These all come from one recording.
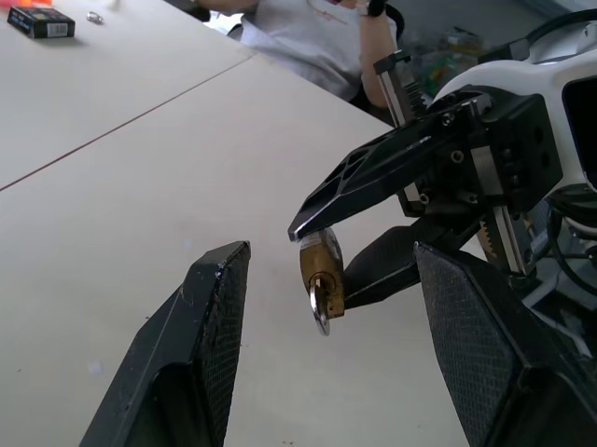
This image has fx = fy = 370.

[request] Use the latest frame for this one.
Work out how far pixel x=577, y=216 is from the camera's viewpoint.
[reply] 254mm.
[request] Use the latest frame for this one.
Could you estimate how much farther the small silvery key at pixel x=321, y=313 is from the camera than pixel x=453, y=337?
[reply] 35mm.
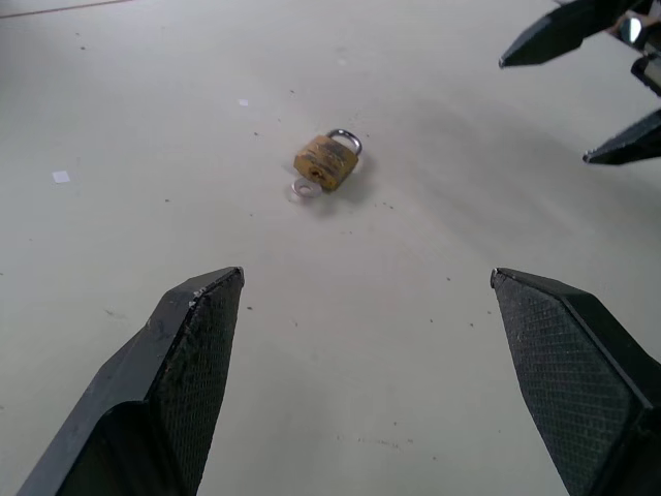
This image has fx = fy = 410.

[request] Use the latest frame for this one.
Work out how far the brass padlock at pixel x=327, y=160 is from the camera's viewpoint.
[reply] 198mm.
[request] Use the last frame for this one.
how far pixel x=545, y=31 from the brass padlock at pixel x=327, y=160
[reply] 133mm.
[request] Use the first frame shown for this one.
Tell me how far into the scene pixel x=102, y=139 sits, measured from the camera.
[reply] 280mm.
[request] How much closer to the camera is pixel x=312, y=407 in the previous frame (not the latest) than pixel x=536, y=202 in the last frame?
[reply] 64mm.
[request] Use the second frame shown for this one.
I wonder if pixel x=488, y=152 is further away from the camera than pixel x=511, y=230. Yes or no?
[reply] Yes.
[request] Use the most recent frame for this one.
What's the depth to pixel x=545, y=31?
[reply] 209mm.
